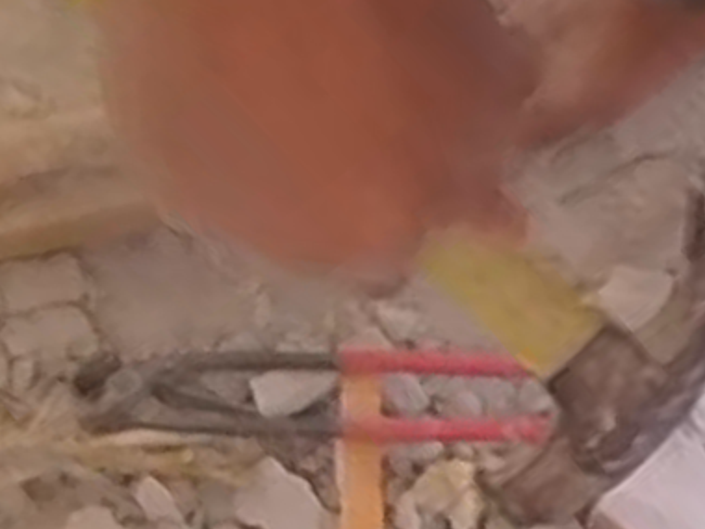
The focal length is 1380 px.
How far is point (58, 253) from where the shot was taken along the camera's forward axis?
0.603 m

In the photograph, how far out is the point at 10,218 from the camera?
0.578 metres

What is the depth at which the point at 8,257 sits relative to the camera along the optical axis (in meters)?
0.599

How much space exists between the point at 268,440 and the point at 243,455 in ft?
0.043

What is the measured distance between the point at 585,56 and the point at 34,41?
264 millimetres

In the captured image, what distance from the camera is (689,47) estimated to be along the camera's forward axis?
1.928 feet

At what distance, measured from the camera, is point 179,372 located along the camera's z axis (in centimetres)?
57.2

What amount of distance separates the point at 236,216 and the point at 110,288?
1.041ft

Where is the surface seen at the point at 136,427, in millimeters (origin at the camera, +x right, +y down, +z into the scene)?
(-86, 65, 560)

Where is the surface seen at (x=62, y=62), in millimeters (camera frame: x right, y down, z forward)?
(-137, -96, 657)

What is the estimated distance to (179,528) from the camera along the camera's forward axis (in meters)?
0.543

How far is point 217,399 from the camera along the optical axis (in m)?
0.578

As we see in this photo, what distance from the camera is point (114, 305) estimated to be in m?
0.599

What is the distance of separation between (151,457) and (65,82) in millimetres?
191

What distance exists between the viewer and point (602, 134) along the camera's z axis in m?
0.609

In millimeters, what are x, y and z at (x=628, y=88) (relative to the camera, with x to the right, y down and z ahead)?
(121, -77, 595)
